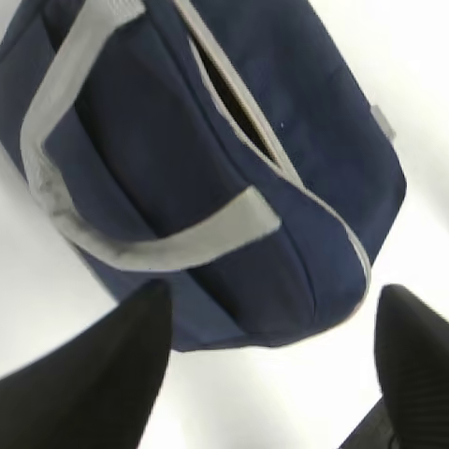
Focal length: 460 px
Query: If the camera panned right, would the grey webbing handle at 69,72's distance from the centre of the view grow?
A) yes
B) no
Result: A)
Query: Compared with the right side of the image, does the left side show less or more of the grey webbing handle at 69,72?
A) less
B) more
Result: B)
